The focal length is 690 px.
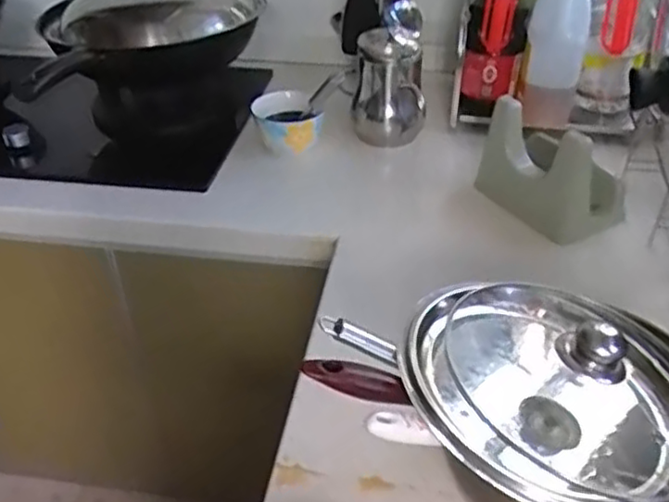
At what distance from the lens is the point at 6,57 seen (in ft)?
4.16

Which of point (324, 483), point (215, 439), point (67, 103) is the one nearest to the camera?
point (324, 483)

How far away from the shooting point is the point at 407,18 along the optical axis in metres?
1.09

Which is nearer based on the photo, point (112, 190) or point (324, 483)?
point (324, 483)

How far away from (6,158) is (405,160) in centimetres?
62.9

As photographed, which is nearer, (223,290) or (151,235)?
(151,235)

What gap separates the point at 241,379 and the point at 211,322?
0.483ft

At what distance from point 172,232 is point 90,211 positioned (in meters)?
0.12

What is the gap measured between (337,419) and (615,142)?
2.156 ft

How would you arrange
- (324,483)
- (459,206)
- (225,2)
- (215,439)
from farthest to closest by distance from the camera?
(215,439), (225,2), (459,206), (324,483)

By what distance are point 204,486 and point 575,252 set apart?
41.36 inches

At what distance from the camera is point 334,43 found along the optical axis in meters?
1.28

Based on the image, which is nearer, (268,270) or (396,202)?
(396,202)

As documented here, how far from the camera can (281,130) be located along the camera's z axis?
1049 mm

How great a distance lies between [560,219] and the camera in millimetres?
875

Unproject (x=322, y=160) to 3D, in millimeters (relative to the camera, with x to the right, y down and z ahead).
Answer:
(-18, -142, 1080)

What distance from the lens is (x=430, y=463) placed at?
610 mm

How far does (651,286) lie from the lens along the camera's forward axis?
83.0cm

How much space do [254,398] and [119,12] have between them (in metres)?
0.81

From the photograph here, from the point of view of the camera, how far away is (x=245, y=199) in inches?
38.51

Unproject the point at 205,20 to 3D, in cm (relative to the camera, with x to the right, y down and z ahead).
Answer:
(-18.7, -33.3, 99.5)

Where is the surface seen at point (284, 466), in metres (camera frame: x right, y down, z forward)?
(-0.046, 0.195, 0.622)

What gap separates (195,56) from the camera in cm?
100.6
